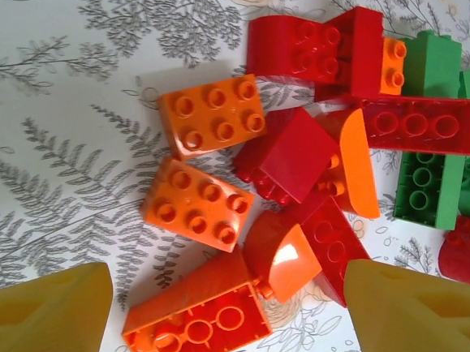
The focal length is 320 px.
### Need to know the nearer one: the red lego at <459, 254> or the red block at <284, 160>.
The red block

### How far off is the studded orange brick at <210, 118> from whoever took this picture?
About 15.0 cm

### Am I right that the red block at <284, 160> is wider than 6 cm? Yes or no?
No

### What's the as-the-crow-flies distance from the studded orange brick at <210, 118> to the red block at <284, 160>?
About 4.1 cm

